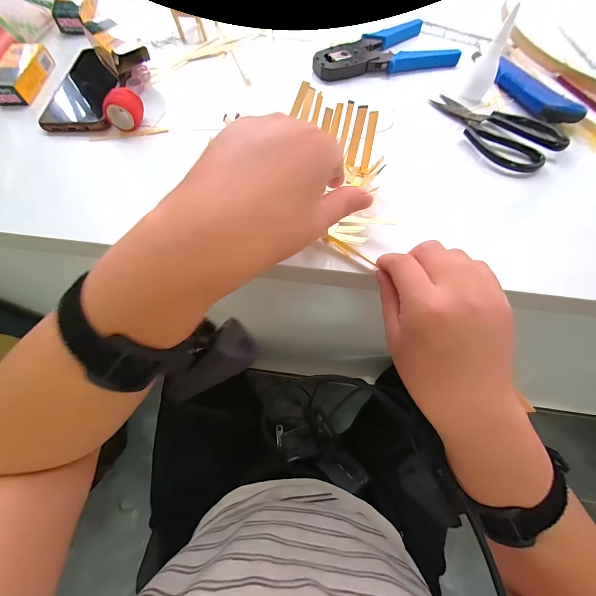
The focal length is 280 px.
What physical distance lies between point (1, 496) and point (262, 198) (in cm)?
22.0

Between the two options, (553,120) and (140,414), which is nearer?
(553,120)

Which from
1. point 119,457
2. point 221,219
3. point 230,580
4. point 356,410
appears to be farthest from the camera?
point 119,457

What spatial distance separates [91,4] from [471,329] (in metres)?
0.69

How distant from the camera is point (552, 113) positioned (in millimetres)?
318

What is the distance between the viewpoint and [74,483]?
0.602 feet

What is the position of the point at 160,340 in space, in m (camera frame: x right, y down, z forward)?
(-0.076, 0.023, 0.152)

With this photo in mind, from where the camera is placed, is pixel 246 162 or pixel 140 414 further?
pixel 140 414

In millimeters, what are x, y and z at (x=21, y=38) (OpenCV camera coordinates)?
(-373, -350, 372)

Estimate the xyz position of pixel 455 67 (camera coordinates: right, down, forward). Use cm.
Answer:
(21.4, -31.2, 37.4)

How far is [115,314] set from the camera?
13.9 centimetres

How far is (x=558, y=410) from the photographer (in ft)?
3.51

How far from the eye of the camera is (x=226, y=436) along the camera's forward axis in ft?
1.73

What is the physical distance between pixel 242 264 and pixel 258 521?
1.080 ft

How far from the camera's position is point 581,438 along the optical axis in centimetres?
102.5

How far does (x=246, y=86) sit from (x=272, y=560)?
0.53 metres

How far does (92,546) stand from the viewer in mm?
792

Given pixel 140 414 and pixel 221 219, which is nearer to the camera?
pixel 221 219

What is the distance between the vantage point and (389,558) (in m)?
0.28

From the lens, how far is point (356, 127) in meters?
0.27

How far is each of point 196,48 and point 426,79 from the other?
32.4 cm

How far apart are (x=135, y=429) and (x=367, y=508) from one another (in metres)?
0.85

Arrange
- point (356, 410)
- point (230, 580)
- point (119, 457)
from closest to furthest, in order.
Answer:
1. point (230, 580)
2. point (356, 410)
3. point (119, 457)
